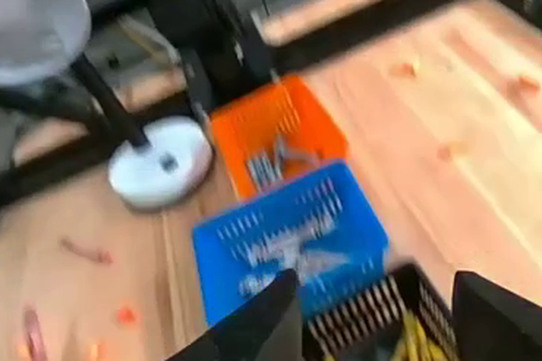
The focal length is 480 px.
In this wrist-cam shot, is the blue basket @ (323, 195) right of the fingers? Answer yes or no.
No.
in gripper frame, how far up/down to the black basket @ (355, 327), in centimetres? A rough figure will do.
The gripper should go 16 centimetres down.
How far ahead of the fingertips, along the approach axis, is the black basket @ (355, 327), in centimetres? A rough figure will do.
Looks like 22 centimetres.
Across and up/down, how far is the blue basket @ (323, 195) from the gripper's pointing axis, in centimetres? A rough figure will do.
Move the gripper 3 centimetres left and 9 centimetres down.
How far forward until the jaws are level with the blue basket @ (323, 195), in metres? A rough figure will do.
About 0.33 metres.
